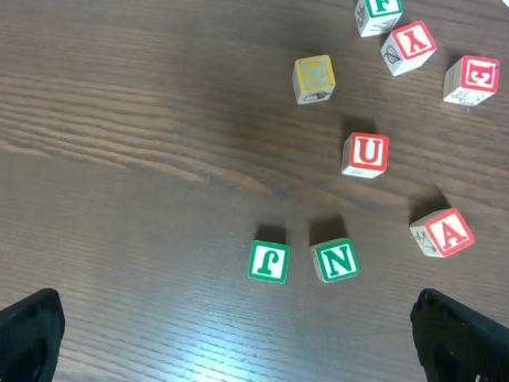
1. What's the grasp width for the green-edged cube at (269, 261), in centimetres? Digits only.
3.1
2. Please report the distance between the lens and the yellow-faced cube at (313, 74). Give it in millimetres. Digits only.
311
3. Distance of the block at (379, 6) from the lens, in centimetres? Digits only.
31.8
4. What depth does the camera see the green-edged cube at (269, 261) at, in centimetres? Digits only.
28.7
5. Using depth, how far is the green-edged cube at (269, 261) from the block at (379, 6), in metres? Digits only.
0.246
